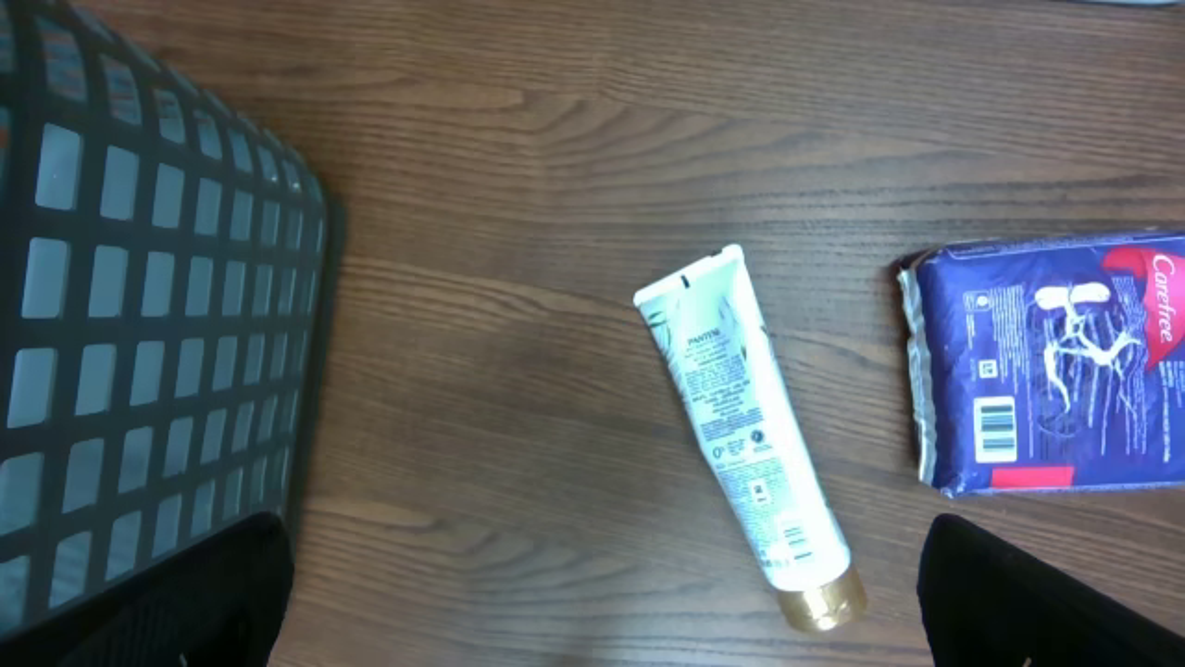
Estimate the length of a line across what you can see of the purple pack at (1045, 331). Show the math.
Physical span ≈ 12.5 cm
Endpoints: (1040, 240), (1054, 490)
Apparent span = √((1054 − 1040)² + (490 − 240)²) = 250 px
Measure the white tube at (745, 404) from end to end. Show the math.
Physical span ≈ 21.2 cm
Endpoints: (685, 270), (844, 620)
Apparent span = √((844 − 685)² + (620 − 270)²) = 384 px
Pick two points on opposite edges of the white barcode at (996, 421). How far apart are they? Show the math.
Physical span ≈ 3.3 cm
Endpoints: (996, 397), (996, 462)
Apparent span = 462 − 397 = 65 px
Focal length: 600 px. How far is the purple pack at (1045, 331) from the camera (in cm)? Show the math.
Distance = focal length × physical span / apparent span = 600 × 12.5 / 250 = 30.0 cm
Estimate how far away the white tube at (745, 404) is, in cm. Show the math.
Distance = focal length × physical span / apparent span = 600 × 21.2 / 384 = 33.1 cm
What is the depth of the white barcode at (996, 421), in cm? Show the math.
Distance = focal length × physical span / apparent span = 600 × 3.3 / 65 = 30.5 cm
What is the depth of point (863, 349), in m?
0.360
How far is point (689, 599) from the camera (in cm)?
37.9
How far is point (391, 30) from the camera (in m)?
0.399
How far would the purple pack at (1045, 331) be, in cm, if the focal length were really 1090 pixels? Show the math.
Distance = focal length × physical span / apparent span = 1090 × 12.5 / 250 = 54.5 cm
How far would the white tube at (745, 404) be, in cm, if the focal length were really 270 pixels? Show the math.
Distance = focal length × physical span / apparent span = 270 × 21.2 / 384 = 14.9 cm
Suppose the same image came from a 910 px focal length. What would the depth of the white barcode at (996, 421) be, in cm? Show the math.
Distance = focal length × physical span / apparent span = 910 × 3.3 / 65 = 46.2 cm
